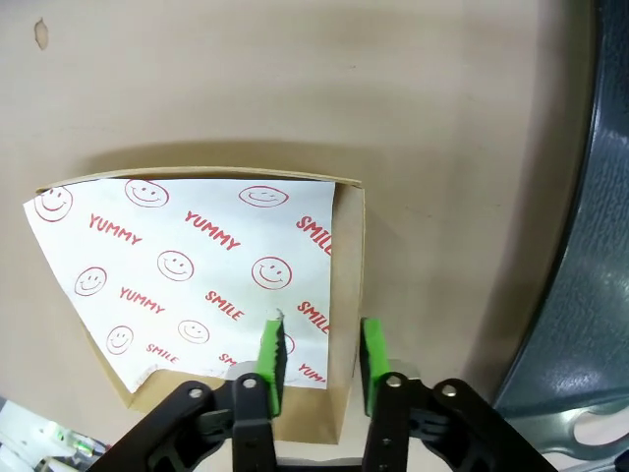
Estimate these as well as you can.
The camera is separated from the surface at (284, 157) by 13.4 centimeters.
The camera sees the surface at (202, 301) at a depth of 16.8 centimeters.
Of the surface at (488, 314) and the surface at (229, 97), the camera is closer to the surface at (229, 97).
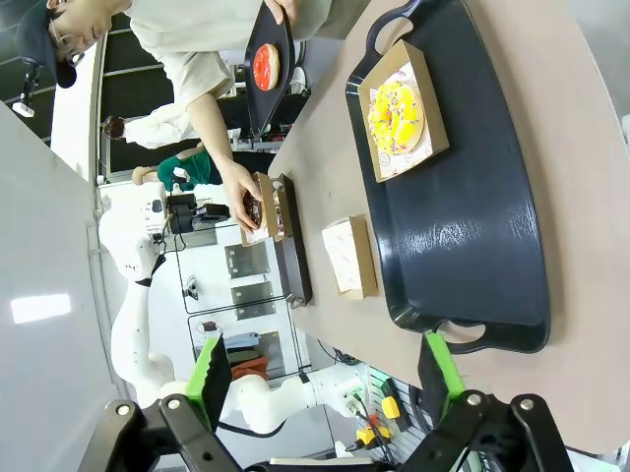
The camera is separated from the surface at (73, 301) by 294.0 centimeters.
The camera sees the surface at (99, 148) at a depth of 411.4 centimeters.
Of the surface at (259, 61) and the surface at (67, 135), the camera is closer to the surface at (259, 61).
